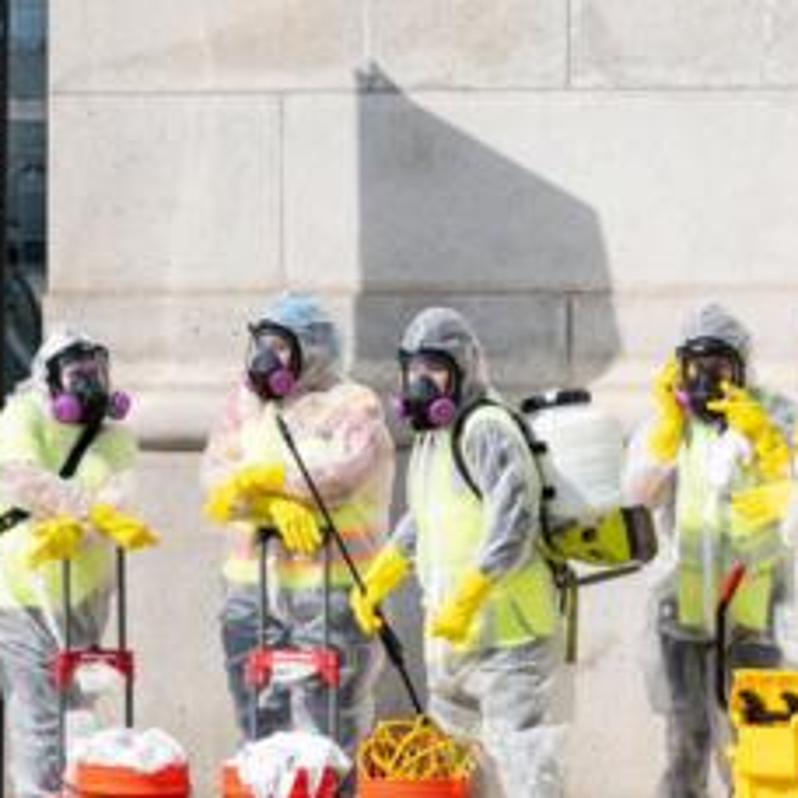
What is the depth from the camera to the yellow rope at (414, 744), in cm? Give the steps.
Opposite edges: (355, 758), (473, 758)
True size across the line of sight ≈ 37.3 cm
Size in the image = 473 - 355 = 118 px
Focal length ≈ 3130 px
Depth = focal length × true size / size in the image = 3130 × 37.3 / 118 = 989.4 cm
